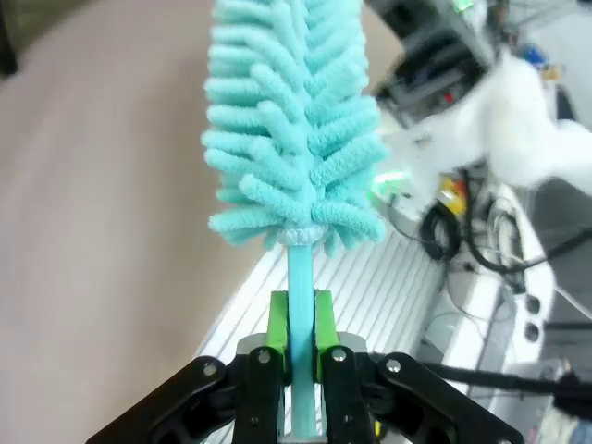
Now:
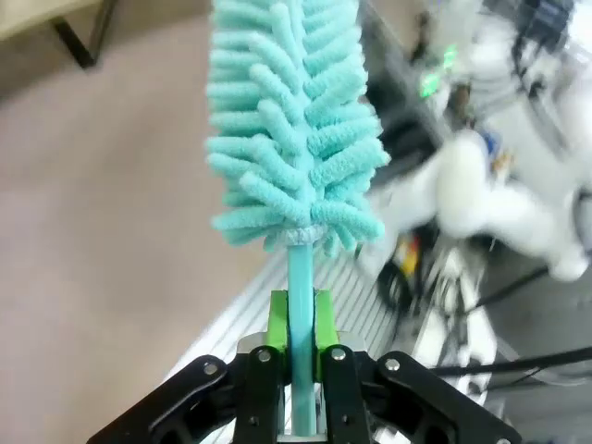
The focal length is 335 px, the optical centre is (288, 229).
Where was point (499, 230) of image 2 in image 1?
[568, 178]
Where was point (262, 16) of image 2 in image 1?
moved
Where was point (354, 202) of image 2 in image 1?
moved
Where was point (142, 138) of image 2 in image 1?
[79, 119]
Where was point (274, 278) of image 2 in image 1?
[283, 263]
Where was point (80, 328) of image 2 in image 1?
[49, 385]
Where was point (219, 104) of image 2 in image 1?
moved
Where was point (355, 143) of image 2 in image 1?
moved
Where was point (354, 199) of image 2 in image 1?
moved
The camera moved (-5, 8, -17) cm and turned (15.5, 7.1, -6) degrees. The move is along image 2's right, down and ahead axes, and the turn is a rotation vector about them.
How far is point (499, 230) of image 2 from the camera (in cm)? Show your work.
In image 1: (568, 178)
Lens distortion: too large to triangulate
Estimated depth: about 64.7 cm
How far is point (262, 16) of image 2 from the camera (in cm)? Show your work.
In image 1: it moved, so can't triangulate
Estimated depth: about 12.0 cm
